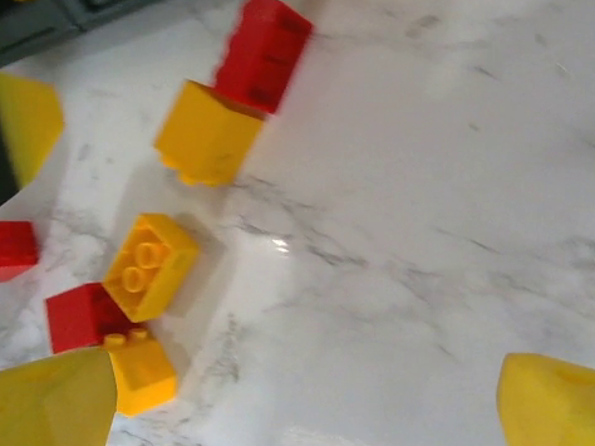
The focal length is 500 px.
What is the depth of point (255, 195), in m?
0.25
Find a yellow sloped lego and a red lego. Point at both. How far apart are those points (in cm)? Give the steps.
Yellow sloped lego: at (157, 256), depth ~ 25.3 cm
Red lego: at (269, 40), depth ~ 21.7 cm
Offset across the image ~ 11.7 cm
Depth offset = 25.3 - 21.7 = 3.6 cm
Straight-line distance = sqrt(offset across the image**2 + depth offset**2) = sqrt(11.7**2 + 3.6**2) = 12.2 cm
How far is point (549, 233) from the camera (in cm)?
18.5
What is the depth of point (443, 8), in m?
0.21
